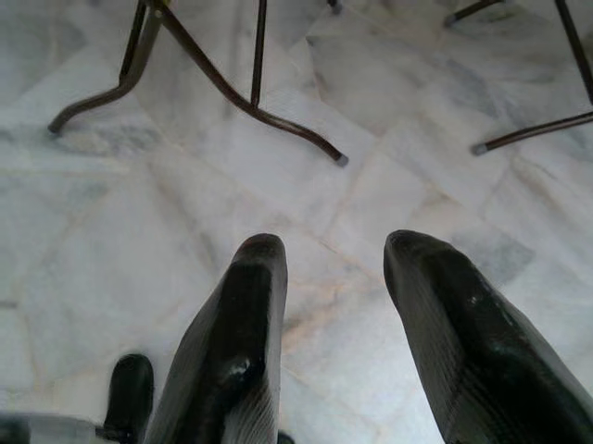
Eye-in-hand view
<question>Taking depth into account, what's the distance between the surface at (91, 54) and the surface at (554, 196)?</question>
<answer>1153 millimetres.</answer>
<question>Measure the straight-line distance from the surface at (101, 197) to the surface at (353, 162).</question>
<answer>551 millimetres.</answer>
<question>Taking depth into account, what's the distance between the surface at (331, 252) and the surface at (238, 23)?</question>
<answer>641 millimetres.</answer>
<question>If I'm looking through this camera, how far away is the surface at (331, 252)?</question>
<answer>782 millimetres.</answer>
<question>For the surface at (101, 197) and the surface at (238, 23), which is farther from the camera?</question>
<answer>The surface at (238, 23).</answer>
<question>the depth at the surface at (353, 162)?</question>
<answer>863 millimetres.</answer>
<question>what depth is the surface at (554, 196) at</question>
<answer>883 millimetres.</answer>
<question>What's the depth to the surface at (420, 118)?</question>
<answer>917 millimetres.</answer>
